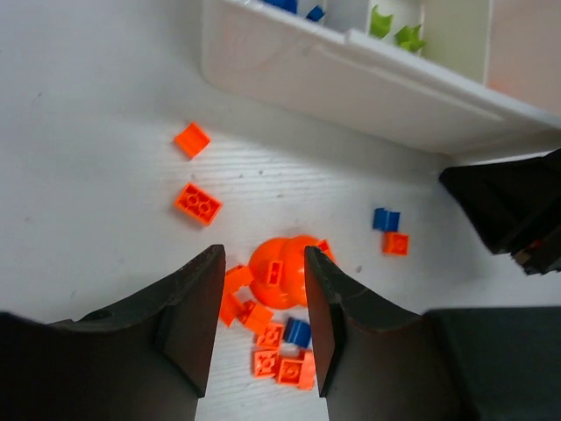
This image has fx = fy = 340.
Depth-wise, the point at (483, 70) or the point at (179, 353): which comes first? The point at (179, 353).
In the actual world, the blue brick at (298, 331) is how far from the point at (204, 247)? 3.2 inches.
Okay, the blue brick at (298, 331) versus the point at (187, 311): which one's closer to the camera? The point at (187, 311).
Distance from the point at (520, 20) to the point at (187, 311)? 13.6 inches.
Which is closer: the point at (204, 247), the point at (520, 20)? The point at (204, 247).
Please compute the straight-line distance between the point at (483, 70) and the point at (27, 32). 10.4 inches.
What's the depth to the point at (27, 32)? 7.3 inches.
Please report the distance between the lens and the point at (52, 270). 7.1 inches.
